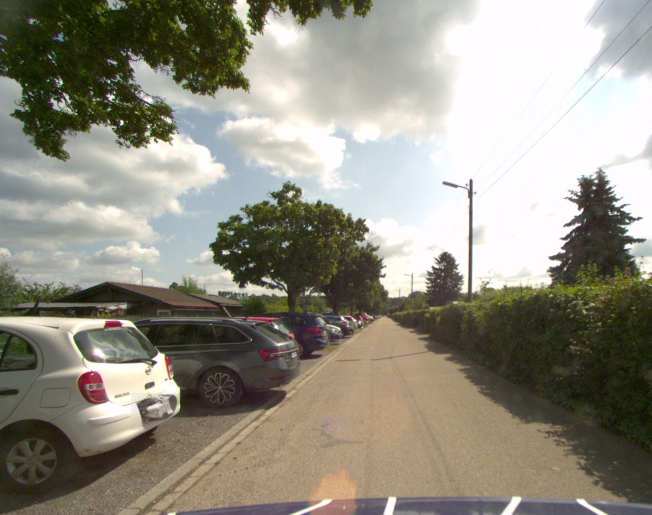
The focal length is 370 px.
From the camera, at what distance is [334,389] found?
7.84 m

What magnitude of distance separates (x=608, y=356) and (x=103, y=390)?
18.6ft

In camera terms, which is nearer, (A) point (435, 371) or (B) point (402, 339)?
(A) point (435, 371)

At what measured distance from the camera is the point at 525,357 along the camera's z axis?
681 cm

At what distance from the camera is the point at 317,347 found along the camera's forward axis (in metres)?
12.5

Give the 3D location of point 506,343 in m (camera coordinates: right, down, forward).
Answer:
(4.15, 1.93, 7.68)

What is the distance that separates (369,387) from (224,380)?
324 cm

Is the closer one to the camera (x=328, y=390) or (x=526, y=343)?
(x=526, y=343)

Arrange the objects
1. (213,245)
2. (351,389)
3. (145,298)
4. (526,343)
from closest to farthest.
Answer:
(526,343) → (351,389) → (213,245) → (145,298)

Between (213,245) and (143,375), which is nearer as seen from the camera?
(143,375)

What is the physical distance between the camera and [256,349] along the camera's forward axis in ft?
20.9

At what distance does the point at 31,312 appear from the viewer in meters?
17.9

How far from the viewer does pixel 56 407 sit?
347 cm

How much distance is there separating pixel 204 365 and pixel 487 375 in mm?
6494

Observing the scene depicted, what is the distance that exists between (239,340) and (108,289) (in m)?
16.3

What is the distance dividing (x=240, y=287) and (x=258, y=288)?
65 centimetres

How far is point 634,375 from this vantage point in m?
3.59

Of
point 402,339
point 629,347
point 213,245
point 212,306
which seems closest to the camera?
point 629,347

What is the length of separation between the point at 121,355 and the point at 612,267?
31.2 m

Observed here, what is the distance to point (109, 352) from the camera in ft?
15.4

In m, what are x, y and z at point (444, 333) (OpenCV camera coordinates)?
(5.41, 3.39, 15.69)

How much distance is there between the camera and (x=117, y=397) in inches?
152

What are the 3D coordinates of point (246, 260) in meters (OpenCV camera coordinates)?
(-2.78, 0.18, 14.51)
